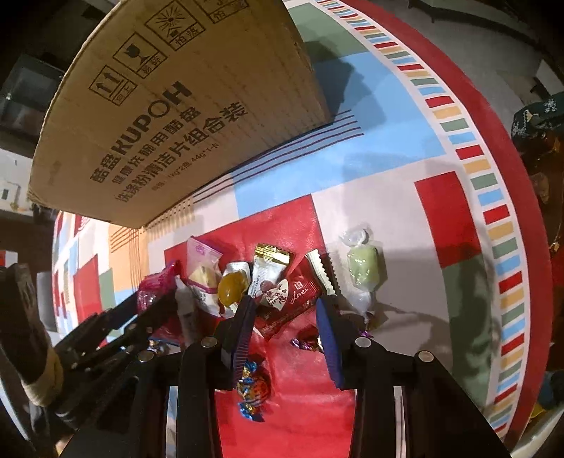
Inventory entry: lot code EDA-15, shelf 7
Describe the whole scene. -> A black gripper reaches over a group of small wrapped items, which look like sweets and snacks, on a colourful patterned surface. A large printed box stands behind them. The surface has a curved red edge on the right, with darker clutter beyond it.
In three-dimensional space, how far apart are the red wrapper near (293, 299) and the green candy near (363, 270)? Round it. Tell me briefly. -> 4 cm or so.
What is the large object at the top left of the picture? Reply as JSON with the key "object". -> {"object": "cardboard box"}
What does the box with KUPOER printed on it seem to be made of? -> It seems to be made of brown cardboard.
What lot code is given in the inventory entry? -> Lot code EDA-15
